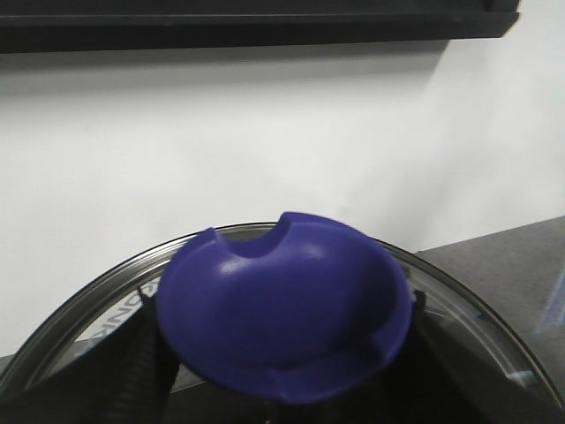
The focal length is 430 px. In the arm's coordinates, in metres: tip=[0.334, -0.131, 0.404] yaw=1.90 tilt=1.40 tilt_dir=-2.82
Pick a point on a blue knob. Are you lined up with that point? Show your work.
Blue knob: at (282, 305)
Where the gripper would land, going straight down: (281, 318)
Offset right in the image ≈ 0.000 m
Offset up in the image ≈ -0.004 m
Image right, in the arm's axes = (cos(yaw), sin(yaw)) = (cos(1.90), sin(1.90)) = (-0.323, 0.946)
Image up, in the arm's axes = (-sin(yaw), cos(yaw)) = (-0.946, -0.323)
Move = offset right · image right + offset up · image up = 0.000 · (-0.323, 0.946) + (-0.004) · (-0.946, -0.323) = (0.004, 0.001) m
Target = tip + move = (0.334, -0.131) + (0.004, 0.001) = (0.338, -0.130) m
Distance to move = √(0.004² + 0.001²) = 0.004 m
Lined up (within 0.02 m)? 0.004 < 0.02, so yes
